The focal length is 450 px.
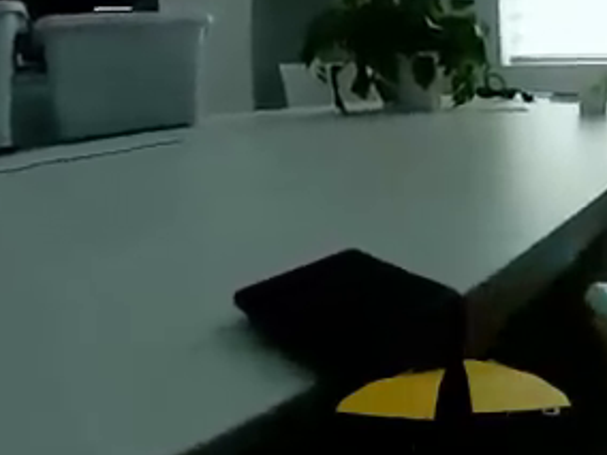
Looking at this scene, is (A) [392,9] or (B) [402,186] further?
(A) [392,9]

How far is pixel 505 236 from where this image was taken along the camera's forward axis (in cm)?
18.7

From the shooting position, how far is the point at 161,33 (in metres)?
0.864

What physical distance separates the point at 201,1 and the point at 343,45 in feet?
9.084

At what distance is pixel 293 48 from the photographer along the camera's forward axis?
4.035 m

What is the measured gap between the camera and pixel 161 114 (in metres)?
0.935

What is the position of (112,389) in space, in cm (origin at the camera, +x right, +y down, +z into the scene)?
(-5.7, 4.6, 11.2)

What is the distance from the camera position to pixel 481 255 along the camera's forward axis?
0.171 metres

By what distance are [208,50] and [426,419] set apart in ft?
11.876

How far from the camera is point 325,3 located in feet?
11.671

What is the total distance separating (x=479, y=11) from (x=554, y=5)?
1.704 ft

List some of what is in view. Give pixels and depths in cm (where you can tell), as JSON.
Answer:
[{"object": "long pale desk", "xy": [78, 289]}, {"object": "potted plant", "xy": [394, 37], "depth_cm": 86.7}, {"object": "clamp", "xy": [355, 306], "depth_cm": 11.6}]

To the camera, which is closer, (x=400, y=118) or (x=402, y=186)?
(x=402, y=186)

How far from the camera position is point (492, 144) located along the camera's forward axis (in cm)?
43.0

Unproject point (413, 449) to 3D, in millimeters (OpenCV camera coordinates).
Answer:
(17, 43, 76)

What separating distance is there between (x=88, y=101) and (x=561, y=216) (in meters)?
0.896

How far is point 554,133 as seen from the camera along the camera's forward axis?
17.93 inches

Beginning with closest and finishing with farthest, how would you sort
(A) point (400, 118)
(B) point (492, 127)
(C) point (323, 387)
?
(C) point (323, 387), (B) point (492, 127), (A) point (400, 118)
